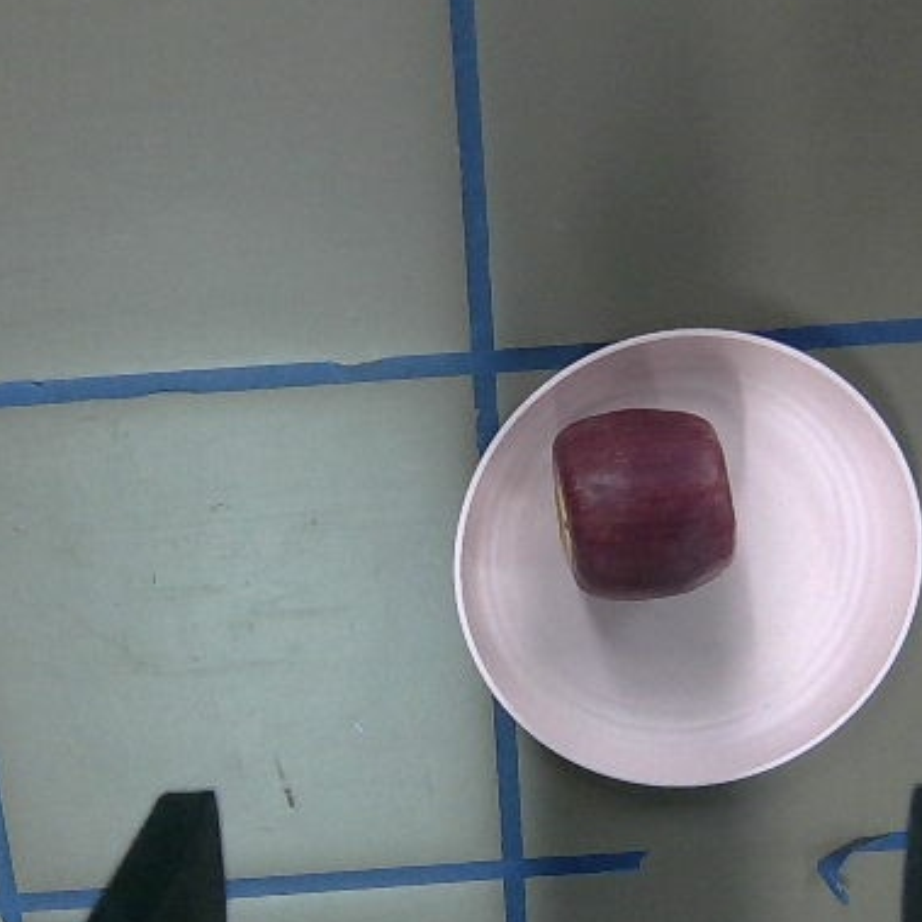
Which half of the frame is the worse place to drop a tool that must not touch the dark red apple, right or left? Answer in JSON. Answer: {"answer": "right"}
If the ratio of the length of the dark red apple to the length of the wide pink plate @ [711, 684] were reported as greater than 1, would that be an error? Answer in JSON. Answer: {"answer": "yes"}
Imagine wiping the image blank with a sideways stroke beginning at the left border. Does the dark red apple vanish ahead of the centre point? Answer in JSON. Answer: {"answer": "no"}
